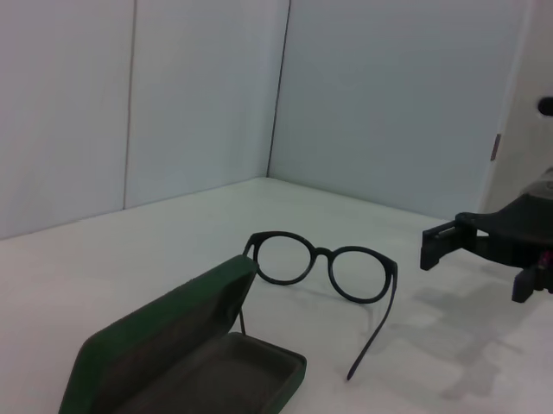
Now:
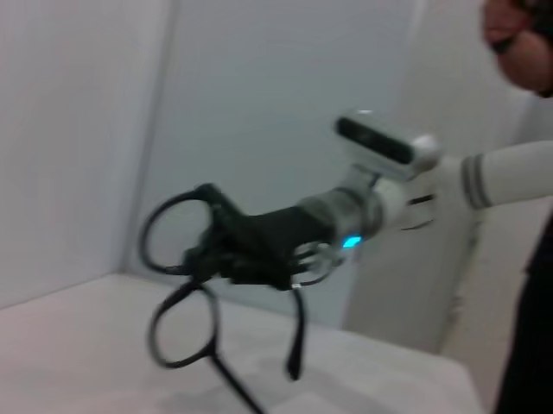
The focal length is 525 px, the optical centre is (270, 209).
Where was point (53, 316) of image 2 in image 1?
[211, 204]
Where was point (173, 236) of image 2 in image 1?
[310, 142]
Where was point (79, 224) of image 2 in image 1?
[228, 129]
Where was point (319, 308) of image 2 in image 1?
[452, 206]
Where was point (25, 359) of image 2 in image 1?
[192, 230]
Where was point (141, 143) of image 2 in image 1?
[279, 55]
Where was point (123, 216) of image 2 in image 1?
[266, 125]
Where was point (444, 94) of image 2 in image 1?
out of view
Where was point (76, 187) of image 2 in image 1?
[225, 95]
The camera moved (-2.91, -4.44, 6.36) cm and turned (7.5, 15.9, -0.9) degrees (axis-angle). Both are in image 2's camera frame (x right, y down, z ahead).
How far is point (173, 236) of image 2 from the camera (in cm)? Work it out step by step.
In image 1: (310, 142)
Lens distortion: small
Without the rotation = (310, 142) rotated by (-7.5, -15.9, 0.9) degrees = (163, 210)
Shift in y = 210 - 236 = -26 px
Pixels from centre = 210 - 209 = 1 px
Depth = (focal length · move down - pixels from centre · move ahead) / shift = (525 · (-4.44) - 1 · 6.36) / (-26) = (-2331 - 6.36) / (-26) = -2337.36 / (-26) = 89.9 cm
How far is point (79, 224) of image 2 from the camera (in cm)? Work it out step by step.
In image 1: (228, 129)
Lens distortion: small
Without the rotation = (228, 129) rotated by (-7.5, -15.9, 0.9) degrees = (76, 194)
Shift in y = 194 - 224 = -30 px
Pixels from centre = 194 - 209 = -15 px
Depth = (focal length · move down - pixels from centre · move ahead) / shift = (525 · (-4.44) - (-15) · 6.36) / (-30) = (-2331 - (-95.4)) / (-30) = -2235.6 / (-30) = 74.5 cm
